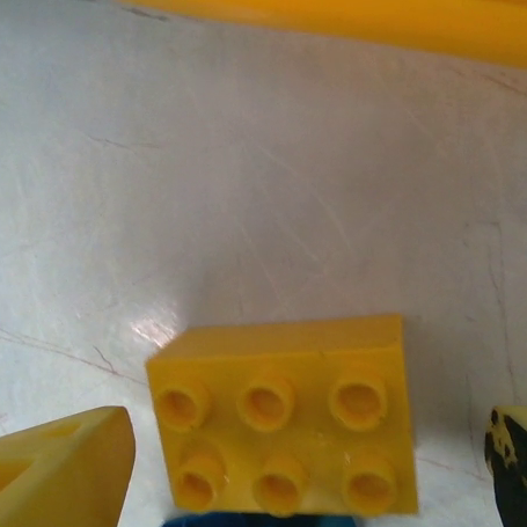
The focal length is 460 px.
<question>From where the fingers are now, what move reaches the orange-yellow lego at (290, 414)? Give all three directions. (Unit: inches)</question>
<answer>0.1 to the left, 0.5 up, 0.4 back</answer>
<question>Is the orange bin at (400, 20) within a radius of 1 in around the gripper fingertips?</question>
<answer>no</answer>
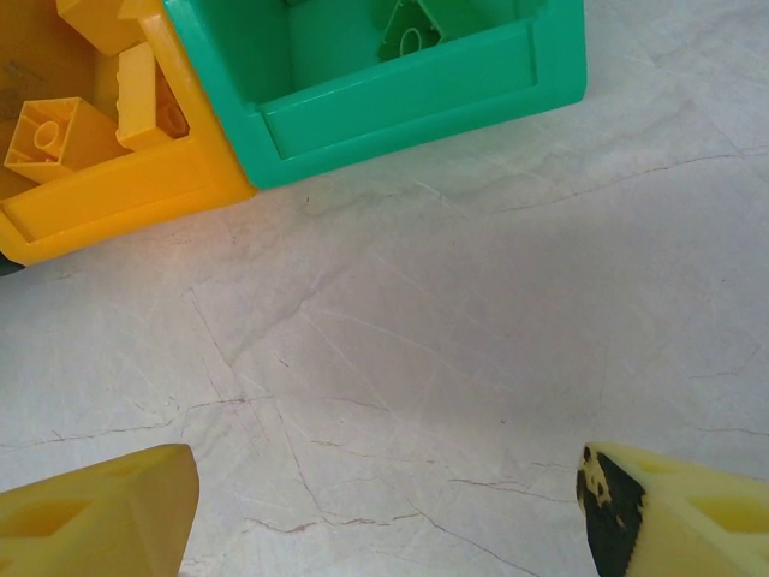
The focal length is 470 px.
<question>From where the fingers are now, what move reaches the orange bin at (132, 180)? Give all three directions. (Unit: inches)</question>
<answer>3.8 to the left, 1.2 up, 4.5 forward</answer>
